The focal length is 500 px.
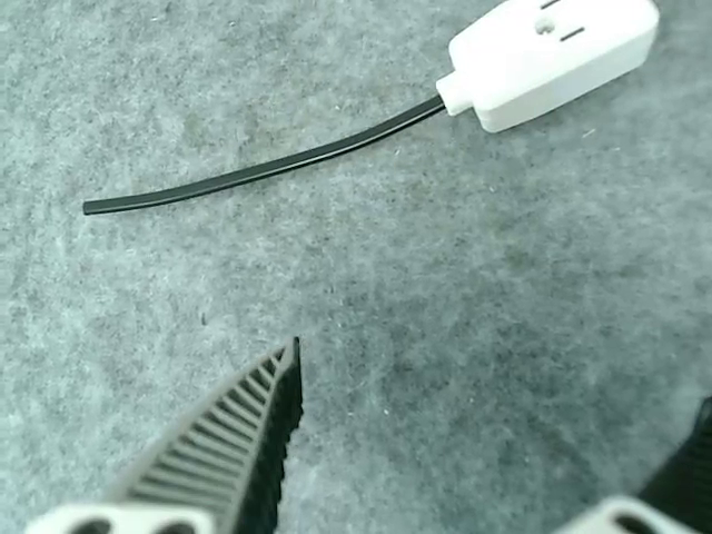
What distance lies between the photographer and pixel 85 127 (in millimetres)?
201

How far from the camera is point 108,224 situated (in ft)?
0.609

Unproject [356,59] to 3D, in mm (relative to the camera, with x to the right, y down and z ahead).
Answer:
(0, -71, 171)

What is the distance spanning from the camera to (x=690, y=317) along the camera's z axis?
126 mm

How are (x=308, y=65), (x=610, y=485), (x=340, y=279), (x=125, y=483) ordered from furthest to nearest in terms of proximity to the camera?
1. (x=308, y=65)
2. (x=340, y=279)
3. (x=610, y=485)
4. (x=125, y=483)

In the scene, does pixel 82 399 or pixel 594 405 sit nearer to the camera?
pixel 594 405

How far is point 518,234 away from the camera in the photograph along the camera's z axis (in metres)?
0.143

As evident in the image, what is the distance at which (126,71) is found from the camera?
0.659 ft

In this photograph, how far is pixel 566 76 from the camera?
5.17 inches

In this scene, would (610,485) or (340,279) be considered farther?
(340,279)

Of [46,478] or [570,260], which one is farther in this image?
[46,478]

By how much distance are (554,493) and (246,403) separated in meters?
0.081

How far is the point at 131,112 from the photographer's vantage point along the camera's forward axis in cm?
19.5

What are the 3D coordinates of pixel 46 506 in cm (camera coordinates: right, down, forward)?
(-10.2, 7.8, 16.5)

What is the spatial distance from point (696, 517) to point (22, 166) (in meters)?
0.242

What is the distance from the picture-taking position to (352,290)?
6.00 inches

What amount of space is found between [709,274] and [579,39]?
6.8cm

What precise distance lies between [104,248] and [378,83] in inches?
4.49

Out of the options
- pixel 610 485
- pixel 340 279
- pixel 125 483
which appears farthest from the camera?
pixel 340 279

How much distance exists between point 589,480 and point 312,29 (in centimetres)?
16.5

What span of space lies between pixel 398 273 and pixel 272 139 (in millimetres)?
66

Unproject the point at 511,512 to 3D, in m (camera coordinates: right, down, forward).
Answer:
(0.039, 0.061, 0.127)

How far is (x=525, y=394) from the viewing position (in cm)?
13.2
